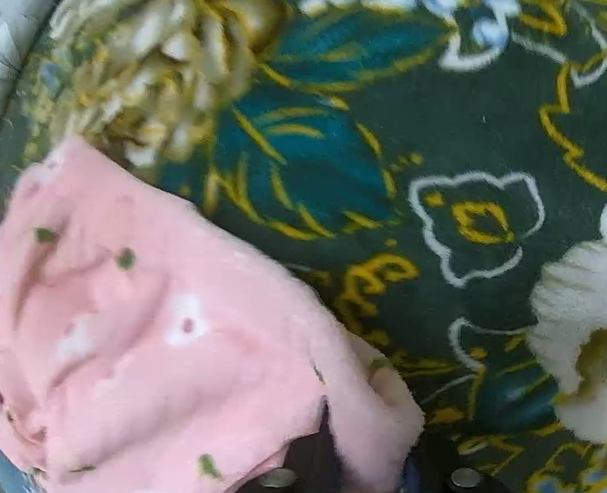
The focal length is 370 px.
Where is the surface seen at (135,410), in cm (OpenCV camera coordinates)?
(-8.5, 7.4, 15.5)

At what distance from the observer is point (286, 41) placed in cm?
17.5

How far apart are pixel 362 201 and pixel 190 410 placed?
11.7 centimetres

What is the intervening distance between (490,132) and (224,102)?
13.5 cm

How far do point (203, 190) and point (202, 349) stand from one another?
8.6cm

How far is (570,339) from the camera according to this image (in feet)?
0.387

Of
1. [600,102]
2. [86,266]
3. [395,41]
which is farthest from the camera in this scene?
[86,266]

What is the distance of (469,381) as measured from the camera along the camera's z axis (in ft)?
0.445

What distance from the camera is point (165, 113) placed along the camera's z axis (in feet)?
0.695

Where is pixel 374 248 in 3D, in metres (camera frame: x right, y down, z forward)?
(0.029, 0.001, 0.154)

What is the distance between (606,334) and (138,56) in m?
0.321

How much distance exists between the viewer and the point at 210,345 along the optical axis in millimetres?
148

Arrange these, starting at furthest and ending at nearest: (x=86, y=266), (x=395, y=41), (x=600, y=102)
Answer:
1. (x=86, y=266)
2. (x=395, y=41)
3. (x=600, y=102)

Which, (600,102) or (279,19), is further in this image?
(279,19)

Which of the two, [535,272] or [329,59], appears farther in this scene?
[329,59]

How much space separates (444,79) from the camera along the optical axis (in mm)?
141

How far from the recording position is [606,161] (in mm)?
111

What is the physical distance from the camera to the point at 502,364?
5.12 inches

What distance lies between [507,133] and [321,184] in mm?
83

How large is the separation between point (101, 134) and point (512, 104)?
0.858 ft

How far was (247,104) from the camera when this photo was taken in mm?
184

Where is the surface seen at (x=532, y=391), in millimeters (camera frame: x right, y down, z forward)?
(93, 58, 124)

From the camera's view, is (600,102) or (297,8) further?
(297,8)
